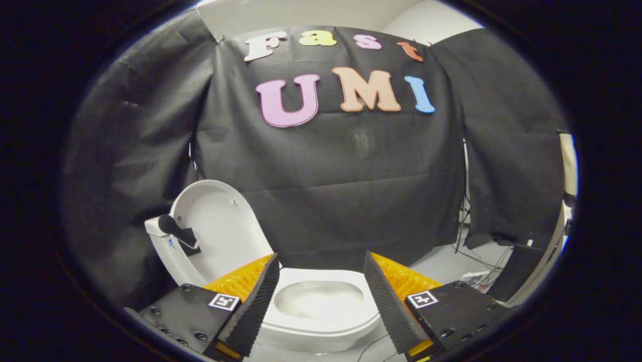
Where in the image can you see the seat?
[321,324]

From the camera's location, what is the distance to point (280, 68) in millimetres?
741

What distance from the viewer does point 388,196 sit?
829mm

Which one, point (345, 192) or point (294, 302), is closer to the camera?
point (294, 302)

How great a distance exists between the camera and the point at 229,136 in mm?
749

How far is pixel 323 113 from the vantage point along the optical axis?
776mm

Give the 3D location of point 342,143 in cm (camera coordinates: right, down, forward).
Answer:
(9.8, -19.9, 79.5)

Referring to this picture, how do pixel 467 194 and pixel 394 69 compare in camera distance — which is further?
pixel 467 194

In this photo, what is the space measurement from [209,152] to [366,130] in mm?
773

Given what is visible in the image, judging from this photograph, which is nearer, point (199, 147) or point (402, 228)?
point (199, 147)

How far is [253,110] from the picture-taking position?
0.755 metres

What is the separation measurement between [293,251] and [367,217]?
0.419 metres

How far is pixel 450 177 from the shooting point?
2.879 ft

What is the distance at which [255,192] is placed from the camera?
77.2cm

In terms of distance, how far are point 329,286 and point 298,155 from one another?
622mm

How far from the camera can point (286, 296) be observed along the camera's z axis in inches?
17.37

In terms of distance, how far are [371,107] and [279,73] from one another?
1.715ft

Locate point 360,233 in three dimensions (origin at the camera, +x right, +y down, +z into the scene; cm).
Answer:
(19.8, 30.5, 83.6)
